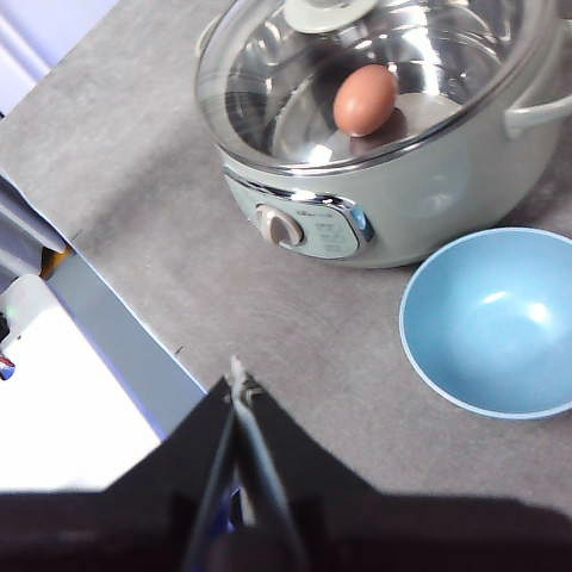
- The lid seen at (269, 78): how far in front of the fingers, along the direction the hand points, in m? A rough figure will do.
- Approx. 0.37 m.
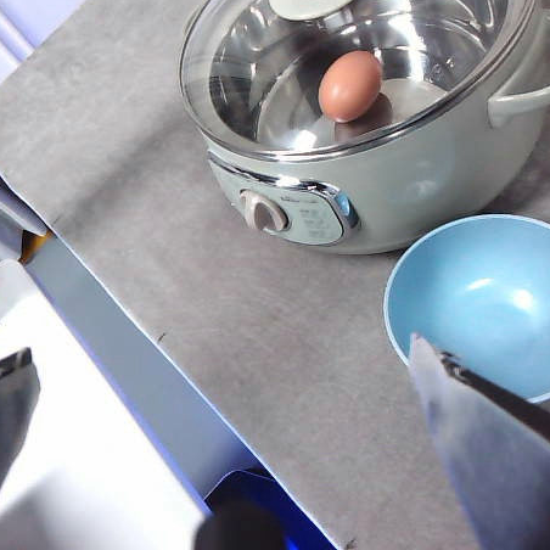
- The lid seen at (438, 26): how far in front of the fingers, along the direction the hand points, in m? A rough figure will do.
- Approx. 0.34 m.
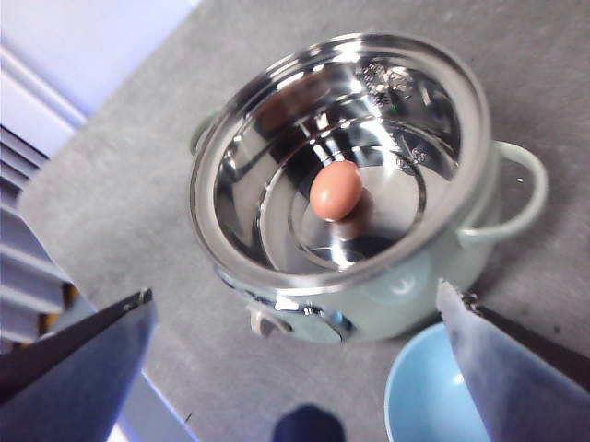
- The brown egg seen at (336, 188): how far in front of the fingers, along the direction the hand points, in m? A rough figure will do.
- Approx. 0.22 m.
